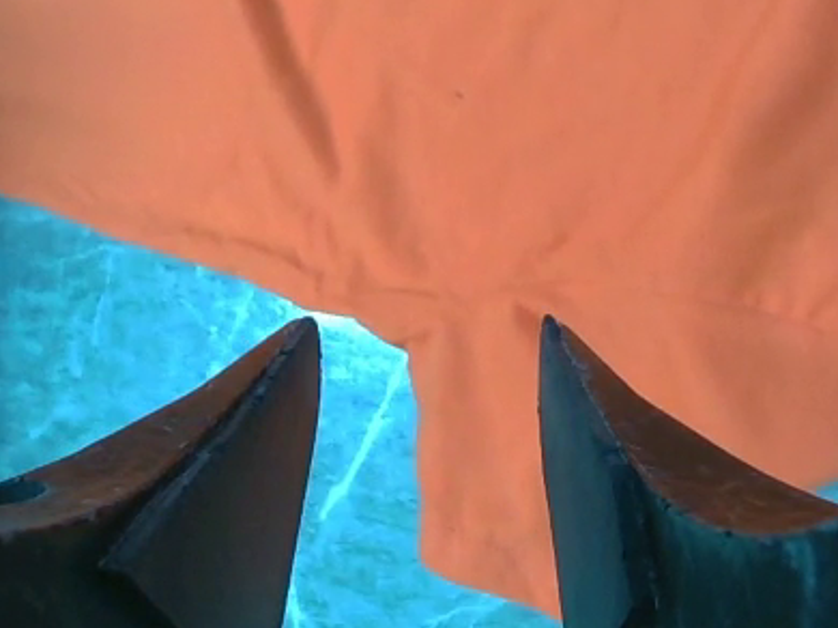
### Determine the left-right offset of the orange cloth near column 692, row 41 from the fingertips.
Right 8.1 cm

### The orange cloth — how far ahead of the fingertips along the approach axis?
Approximately 14.3 cm

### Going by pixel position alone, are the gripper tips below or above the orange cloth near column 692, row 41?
Below

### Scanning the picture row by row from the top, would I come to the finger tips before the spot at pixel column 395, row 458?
Yes

